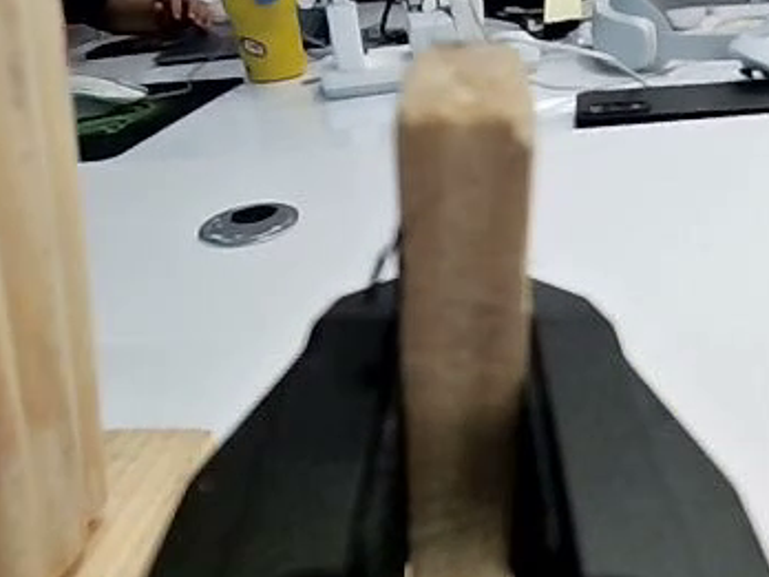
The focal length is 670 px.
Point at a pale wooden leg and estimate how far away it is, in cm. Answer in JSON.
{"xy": [467, 109], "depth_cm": 6.1}
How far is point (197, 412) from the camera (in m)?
0.212
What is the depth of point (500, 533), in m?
0.076
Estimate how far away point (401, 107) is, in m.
0.062
